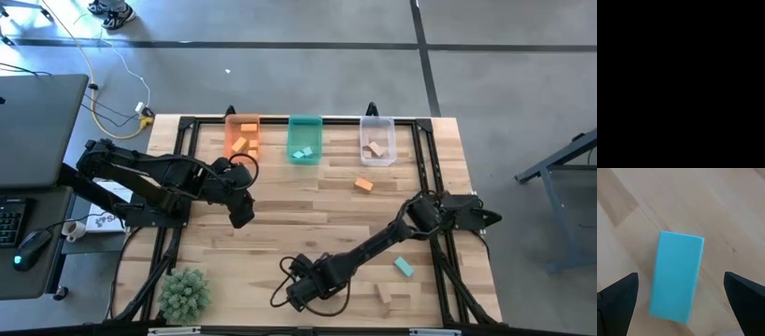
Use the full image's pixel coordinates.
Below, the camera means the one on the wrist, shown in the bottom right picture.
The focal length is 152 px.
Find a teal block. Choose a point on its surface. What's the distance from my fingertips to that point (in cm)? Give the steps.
Where the fingertips would meet: at (683, 277), depth ~ 10.9 cm
Teal block: at (676, 275), depth ~ 10.0 cm
Ahead = object depth - fingertip depth = 10.0 - 10.9 = -0.9 cm
Right of the fingertips ~ -0.5 cm
Down from the fingertips ~ -0.3 cm
Distance = sqrt(ahead**2 + right**2 + down**2) = sqrt((-0.9)**2 + (-0.5)**2 + (-0.3)**2) = 1.1 cm
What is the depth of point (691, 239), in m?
0.097
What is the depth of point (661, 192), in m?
0.129
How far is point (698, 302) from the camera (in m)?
0.131
